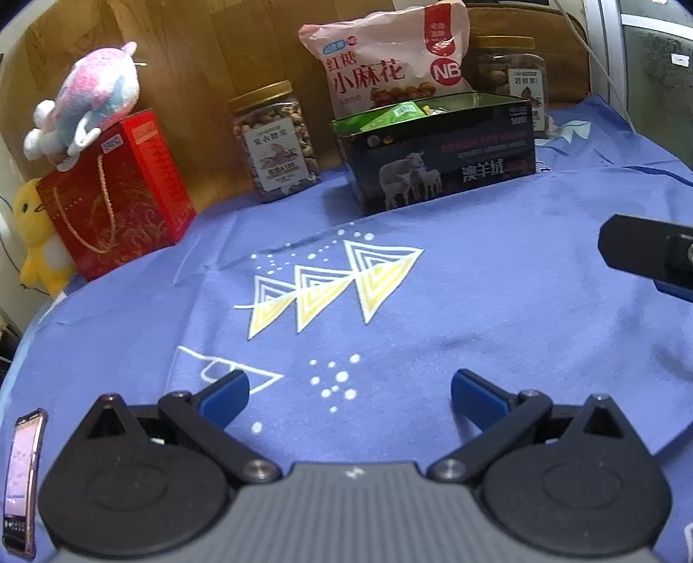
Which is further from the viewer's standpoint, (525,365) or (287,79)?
(287,79)

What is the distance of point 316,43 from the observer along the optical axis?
0.338 meters

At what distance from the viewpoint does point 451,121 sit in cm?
25.1

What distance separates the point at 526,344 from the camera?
0.158 meters

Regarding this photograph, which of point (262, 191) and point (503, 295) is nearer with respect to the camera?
point (503, 295)

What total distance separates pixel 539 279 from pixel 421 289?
0.081 meters

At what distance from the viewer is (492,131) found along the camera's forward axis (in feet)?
0.857

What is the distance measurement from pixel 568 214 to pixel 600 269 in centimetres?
7.1

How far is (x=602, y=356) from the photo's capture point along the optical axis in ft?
0.449

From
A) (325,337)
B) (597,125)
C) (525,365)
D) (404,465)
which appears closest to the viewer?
(404,465)

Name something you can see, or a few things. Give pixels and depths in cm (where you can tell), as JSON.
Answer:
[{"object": "nut jar", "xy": [275, 141], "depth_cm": 36.5}, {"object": "pink plush toy", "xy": [91, 100]}, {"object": "pink snack bag", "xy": [390, 56], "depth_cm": 33.0}, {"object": "phone", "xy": [21, 481]}, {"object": "red gift box", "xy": [117, 195], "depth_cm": 32.9}, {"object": "yellow plush duck", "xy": [37, 234]}]

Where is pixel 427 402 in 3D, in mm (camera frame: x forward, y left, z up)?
(151, -36, -52)

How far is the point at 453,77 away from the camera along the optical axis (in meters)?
0.333

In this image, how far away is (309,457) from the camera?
14.2cm

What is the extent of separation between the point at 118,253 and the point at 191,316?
27.0cm

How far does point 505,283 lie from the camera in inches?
7.66

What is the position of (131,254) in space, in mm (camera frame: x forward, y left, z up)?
(388, 326, 62)

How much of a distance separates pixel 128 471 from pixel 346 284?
19.6 centimetres
